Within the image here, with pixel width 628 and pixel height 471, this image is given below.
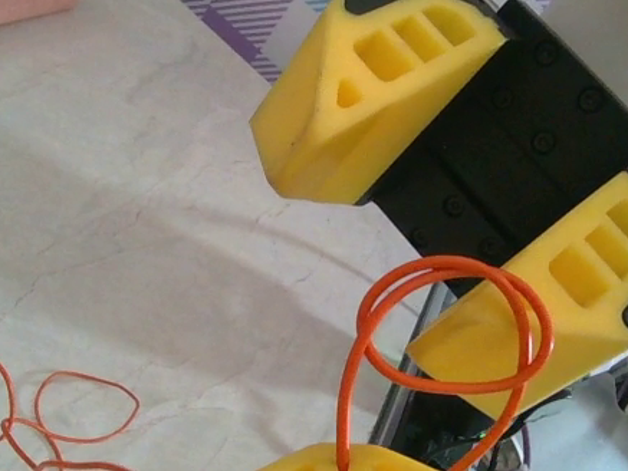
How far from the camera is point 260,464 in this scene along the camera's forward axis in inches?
14.10

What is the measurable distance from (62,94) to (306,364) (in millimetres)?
291

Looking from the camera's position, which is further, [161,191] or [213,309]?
[161,191]

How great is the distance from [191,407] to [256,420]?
0.047m

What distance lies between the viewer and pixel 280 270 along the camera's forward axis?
0.485 meters

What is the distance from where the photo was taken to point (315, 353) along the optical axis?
1.466ft

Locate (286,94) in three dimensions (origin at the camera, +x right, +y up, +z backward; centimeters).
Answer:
(-0.5, 2.7, -10.8)

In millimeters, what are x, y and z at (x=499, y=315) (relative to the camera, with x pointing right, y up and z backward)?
(30, -13, -90)

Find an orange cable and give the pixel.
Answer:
[456,333]

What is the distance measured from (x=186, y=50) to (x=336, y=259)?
0.279 meters

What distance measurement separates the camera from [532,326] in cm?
9.0

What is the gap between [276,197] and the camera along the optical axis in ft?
1.790

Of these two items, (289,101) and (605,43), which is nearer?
(289,101)

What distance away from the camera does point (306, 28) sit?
28.08 inches

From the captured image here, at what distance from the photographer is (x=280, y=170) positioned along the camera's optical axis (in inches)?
3.88

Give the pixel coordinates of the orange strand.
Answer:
(32, 448)

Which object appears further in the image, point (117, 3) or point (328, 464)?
point (117, 3)

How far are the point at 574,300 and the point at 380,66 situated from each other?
0.188 feet

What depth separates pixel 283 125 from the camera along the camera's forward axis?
103 mm
